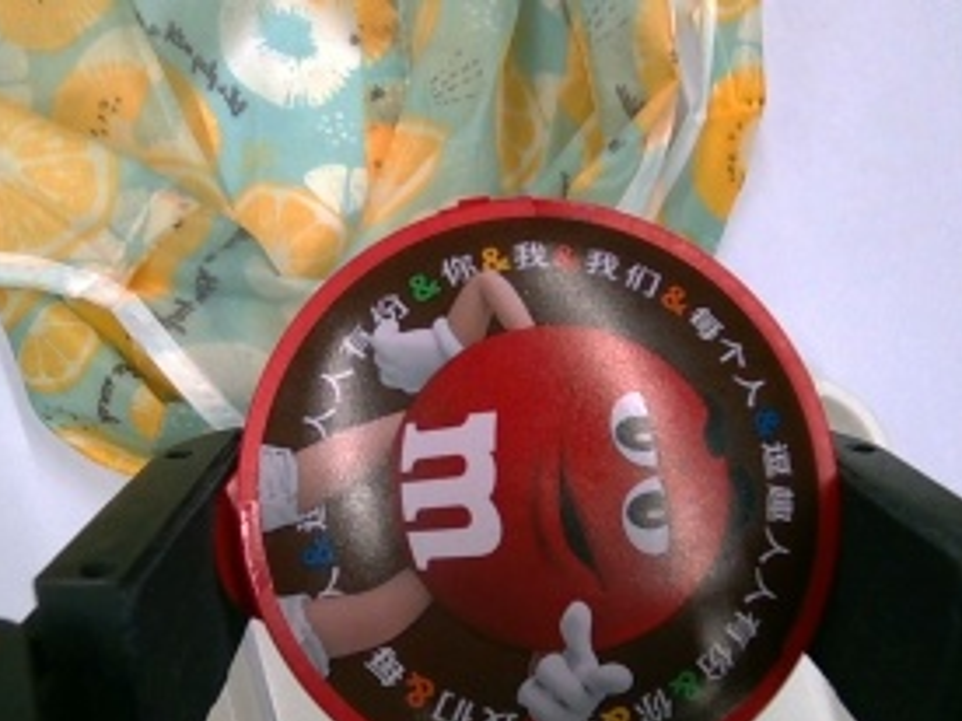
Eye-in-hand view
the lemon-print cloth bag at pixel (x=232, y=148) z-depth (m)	0.235
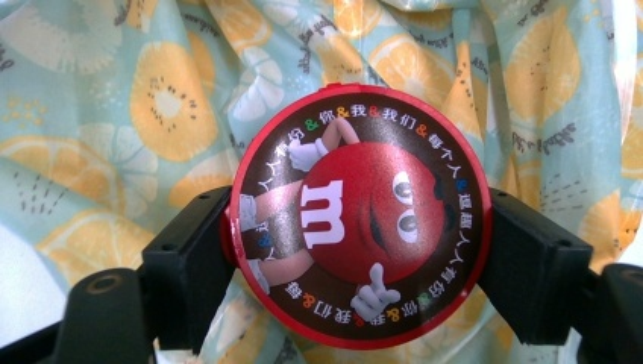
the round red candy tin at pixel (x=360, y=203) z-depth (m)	0.081
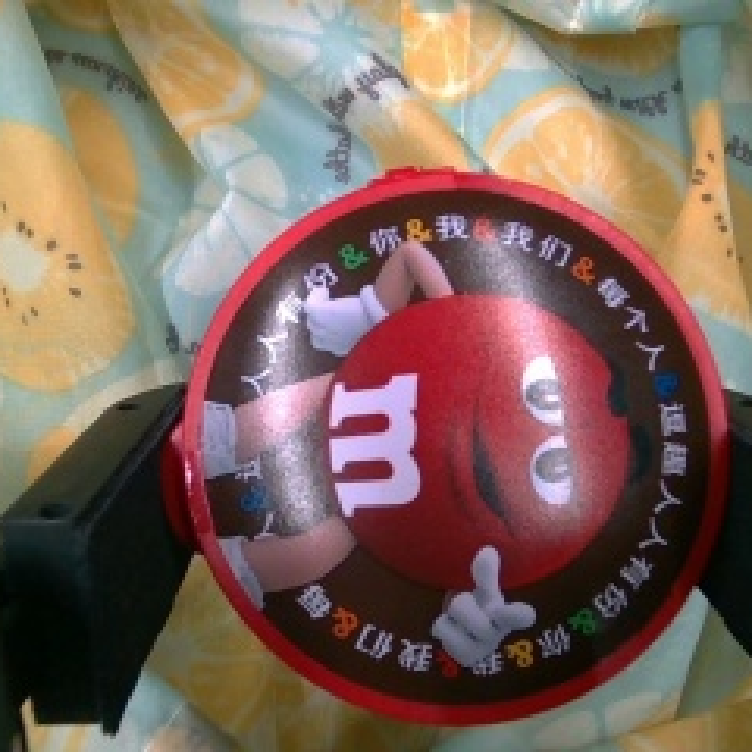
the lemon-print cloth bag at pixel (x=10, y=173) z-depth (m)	0.111
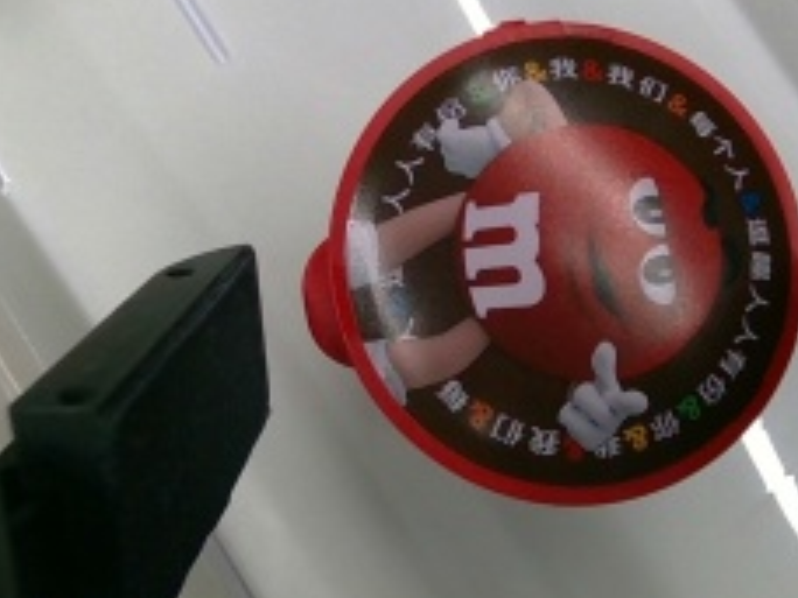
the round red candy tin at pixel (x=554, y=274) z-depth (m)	0.100
